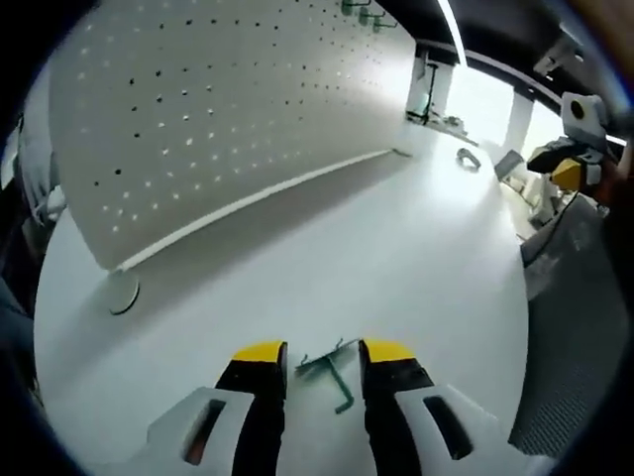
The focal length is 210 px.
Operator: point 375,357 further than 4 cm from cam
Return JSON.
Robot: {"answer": true}
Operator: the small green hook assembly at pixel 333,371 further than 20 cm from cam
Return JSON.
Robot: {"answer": false}
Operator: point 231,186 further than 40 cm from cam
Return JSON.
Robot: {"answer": false}
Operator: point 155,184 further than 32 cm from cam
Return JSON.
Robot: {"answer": false}
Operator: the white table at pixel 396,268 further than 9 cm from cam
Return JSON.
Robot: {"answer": true}
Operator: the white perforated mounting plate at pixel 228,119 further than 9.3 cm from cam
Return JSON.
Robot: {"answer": true}
